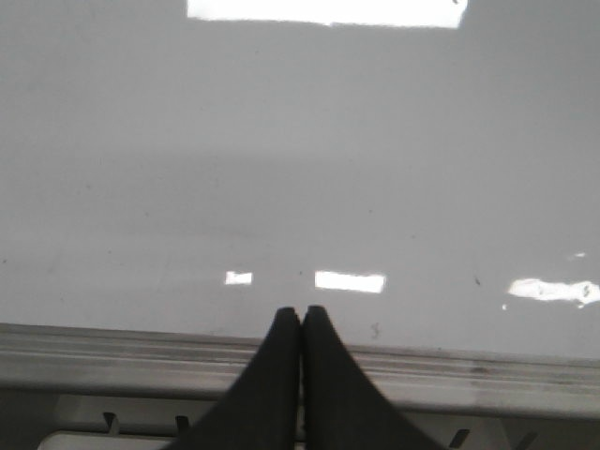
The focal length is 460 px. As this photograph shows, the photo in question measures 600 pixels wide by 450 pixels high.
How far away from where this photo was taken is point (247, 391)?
0.076 m

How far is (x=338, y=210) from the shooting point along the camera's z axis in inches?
6.52

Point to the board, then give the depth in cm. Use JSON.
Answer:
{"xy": [281, 169], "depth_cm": 16.5}

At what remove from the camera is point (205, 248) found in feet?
0.532

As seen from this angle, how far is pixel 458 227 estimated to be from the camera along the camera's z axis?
16.7 cm

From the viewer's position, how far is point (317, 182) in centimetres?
16.6

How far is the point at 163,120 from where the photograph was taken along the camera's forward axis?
0.164m

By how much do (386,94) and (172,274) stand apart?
0.329ft

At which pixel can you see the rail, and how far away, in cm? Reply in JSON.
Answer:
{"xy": [469, 369], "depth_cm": 16.3}

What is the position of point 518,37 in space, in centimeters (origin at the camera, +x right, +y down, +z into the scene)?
(8.0, -6.6, 17.2)

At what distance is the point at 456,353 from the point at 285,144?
0.316 feet

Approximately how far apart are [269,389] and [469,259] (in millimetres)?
112

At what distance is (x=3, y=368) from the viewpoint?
0.497ft

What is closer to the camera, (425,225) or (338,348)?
(338,348)

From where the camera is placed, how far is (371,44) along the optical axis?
169 millimetres

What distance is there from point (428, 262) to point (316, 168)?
0.053 meters

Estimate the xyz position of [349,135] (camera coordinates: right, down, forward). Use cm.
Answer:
(1.7, -2.9, 16.7)

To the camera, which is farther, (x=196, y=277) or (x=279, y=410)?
(x=196, y=277)

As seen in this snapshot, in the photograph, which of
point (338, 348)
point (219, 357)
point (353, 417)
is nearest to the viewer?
point (353, 417)
